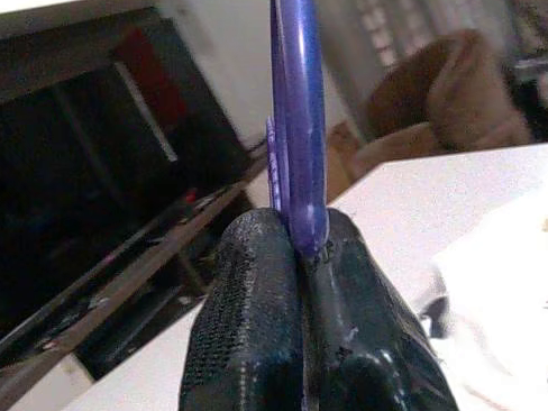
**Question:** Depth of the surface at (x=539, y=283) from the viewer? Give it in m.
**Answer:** 0.339

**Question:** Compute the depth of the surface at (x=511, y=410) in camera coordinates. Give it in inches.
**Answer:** 10.4

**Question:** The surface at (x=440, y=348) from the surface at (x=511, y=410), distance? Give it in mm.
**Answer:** 85

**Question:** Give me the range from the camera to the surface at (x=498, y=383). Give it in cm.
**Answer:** 28.5

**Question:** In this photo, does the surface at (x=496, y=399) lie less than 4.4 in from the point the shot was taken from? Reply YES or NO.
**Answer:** NO

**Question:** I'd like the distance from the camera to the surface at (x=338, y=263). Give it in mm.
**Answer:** 71

